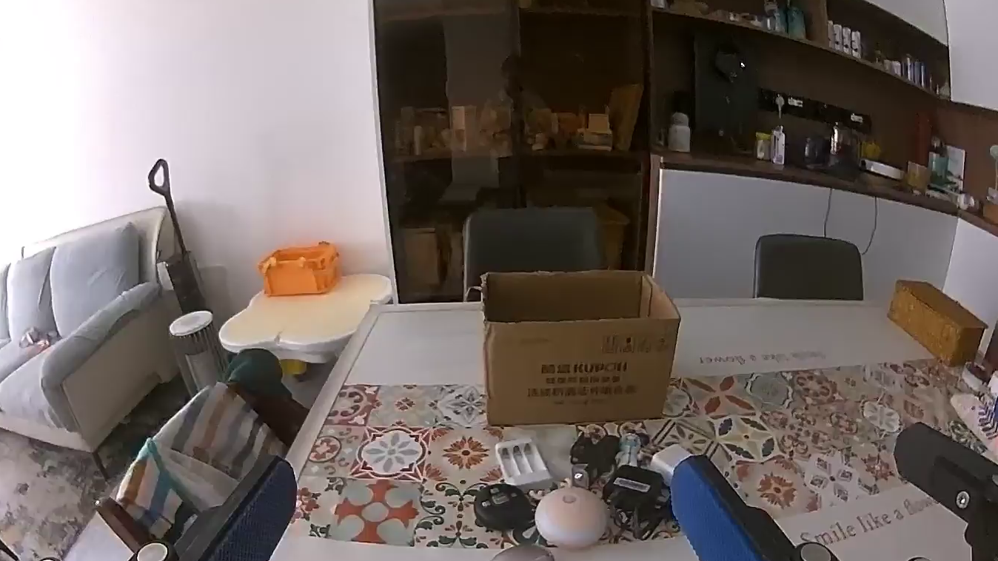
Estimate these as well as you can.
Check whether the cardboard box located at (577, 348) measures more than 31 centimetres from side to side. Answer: nope
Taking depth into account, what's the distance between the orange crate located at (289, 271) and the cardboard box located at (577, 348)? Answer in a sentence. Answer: The distance of the orange crate located at (289, 271) from the cardboard box located at (577, 348) is about 142.3 centimetres.
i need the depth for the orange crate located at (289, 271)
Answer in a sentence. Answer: The estimated depth of the orange crate located at (289, 271) from the camera is 162.0 centimetres.
